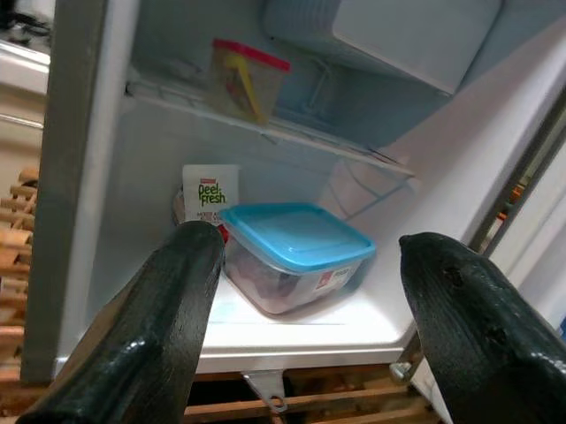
closer to camera (the open fridge at x=80, y=176 vs the point at x=547, y=195) ... open fridge at x=80, y=176
viewer distance to the point at x=16, y=306 (inches) ... 13.5
nearer item, the point at x=44, y=302 vs the blue-lidded tub at x=296, y=257 ... point at x=44, y=302
